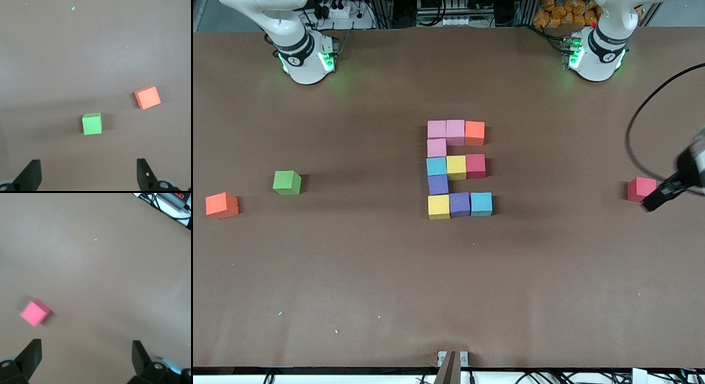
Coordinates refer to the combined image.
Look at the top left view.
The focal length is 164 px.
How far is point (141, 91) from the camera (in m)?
0.541
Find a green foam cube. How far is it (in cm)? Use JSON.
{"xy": [91, 123], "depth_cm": 54.9}
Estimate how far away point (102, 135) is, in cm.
61.5
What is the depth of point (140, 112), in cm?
59.9
